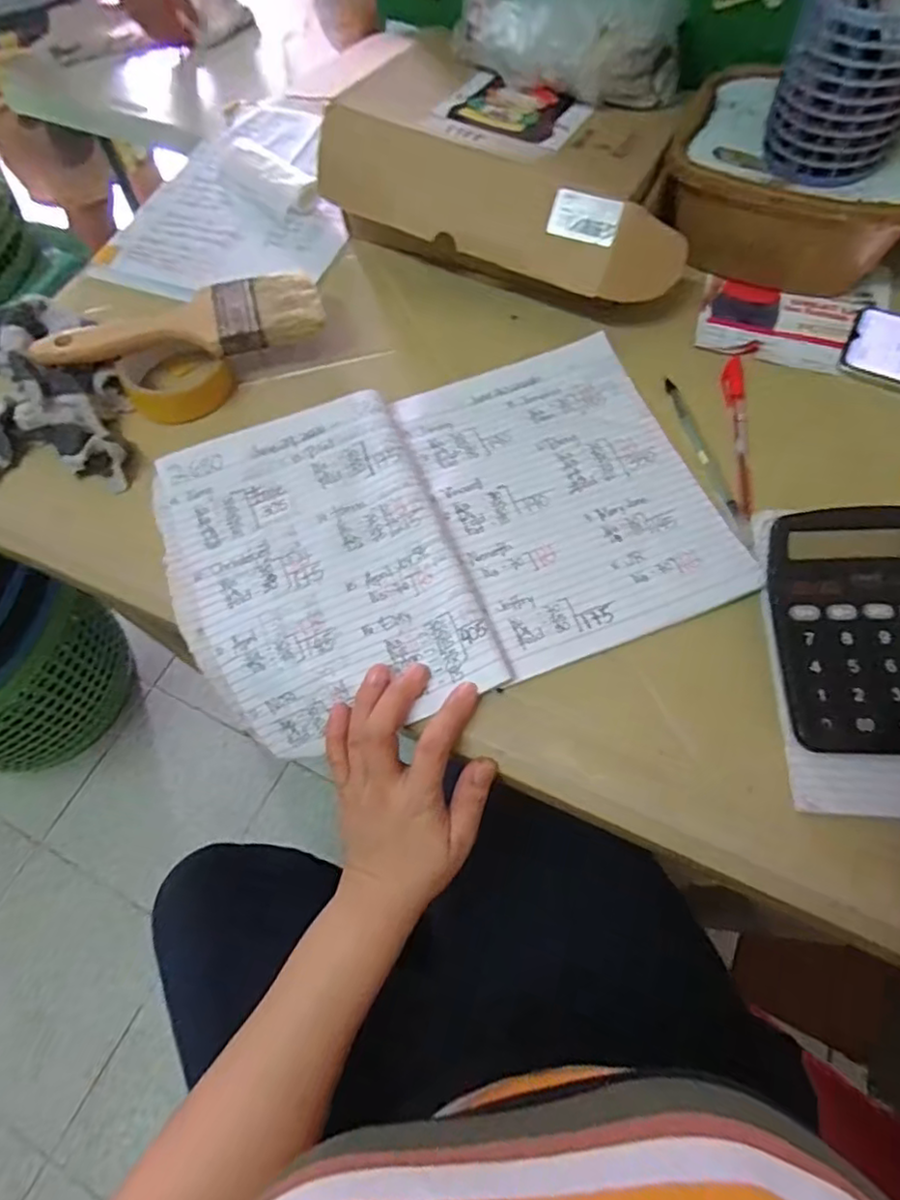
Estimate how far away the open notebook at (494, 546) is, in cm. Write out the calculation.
Edges: (176, 626), (679, 454)
Physical size across the view ≈ 37.9 cm
Size in pixels = √((679 - 176)² + (626 - 454)²) = 532 px
Focal length ≈ 640 px
Depth = focal length × physical size / size in pixels = 640 × 37.9 / 532 = 45.6 cm
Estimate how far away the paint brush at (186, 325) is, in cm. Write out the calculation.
Edges: (29, 353), (323, 304)
Physical size across the view ≈ 23.3 cm
Size in pixels = √((323 - 29)² + (353 - 304)²) = 298 px
Depth = focal length × physical size / size in pixels = 640 × 23.3 / 298 = 50.0 cm
